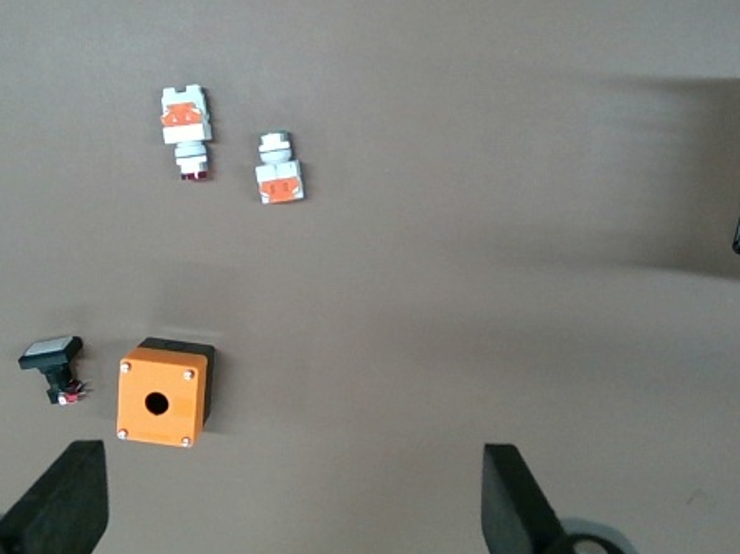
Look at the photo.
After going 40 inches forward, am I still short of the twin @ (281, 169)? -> no
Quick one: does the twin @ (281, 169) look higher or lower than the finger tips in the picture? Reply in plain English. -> In the picture, the twin @ (281, 169) appears higher than the finger tips.
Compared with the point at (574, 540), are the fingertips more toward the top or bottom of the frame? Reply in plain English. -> The fingertips are closer to the top edge than the point at (574, 540).
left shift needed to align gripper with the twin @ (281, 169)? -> yes
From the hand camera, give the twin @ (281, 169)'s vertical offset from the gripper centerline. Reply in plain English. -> In the tool frame, the up-or-down offset from the tool line to the twin @ (281, 169) is 3.4 inches up.
